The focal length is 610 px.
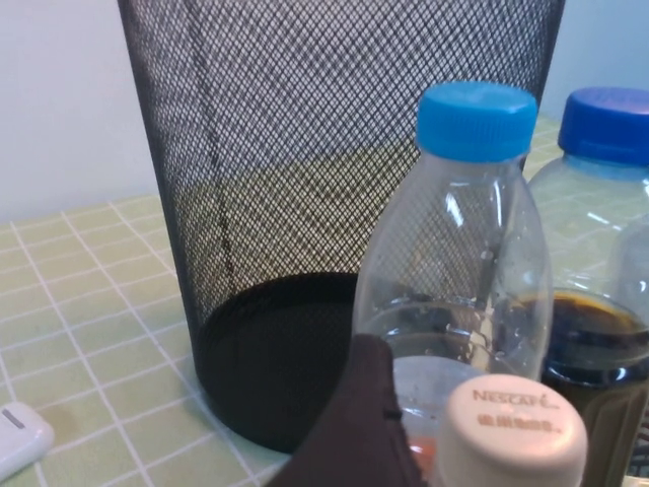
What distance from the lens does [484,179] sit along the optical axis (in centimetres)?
16.9

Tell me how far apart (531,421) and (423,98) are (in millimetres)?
88

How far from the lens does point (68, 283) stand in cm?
52.4

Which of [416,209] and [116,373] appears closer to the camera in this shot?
[416,209]

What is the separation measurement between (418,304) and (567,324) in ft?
0.292

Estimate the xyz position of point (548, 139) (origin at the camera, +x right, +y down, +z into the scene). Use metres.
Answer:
(0.317, -0.156, 0.856)

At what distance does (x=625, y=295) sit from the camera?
0.239m

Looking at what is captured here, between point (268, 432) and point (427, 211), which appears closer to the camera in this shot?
point (427, 211)

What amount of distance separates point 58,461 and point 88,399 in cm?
5.2

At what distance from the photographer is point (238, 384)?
1.198 feet

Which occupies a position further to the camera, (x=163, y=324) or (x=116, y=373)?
(x=163, y=324)

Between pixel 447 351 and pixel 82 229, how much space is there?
51.2 cm

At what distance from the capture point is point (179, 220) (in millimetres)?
339

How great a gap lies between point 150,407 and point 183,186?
15.1cm

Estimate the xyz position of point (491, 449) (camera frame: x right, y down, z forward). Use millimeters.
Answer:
(37, 43, 132)

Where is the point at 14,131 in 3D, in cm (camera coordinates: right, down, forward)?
(-29.8, -11.8, 60.2)

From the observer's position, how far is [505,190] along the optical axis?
0.565ft

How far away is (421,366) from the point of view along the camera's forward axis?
0.635 ft

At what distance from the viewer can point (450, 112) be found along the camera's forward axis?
0.529 ft

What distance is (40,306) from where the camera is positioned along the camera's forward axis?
19.37 inches

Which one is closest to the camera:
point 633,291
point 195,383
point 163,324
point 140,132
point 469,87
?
point 469,87

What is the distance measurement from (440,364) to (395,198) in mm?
54

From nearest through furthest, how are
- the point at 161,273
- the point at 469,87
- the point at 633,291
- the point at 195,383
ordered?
the point at 469,87 < the point at 633,291 < the point at 195,383 < the point at 161,273
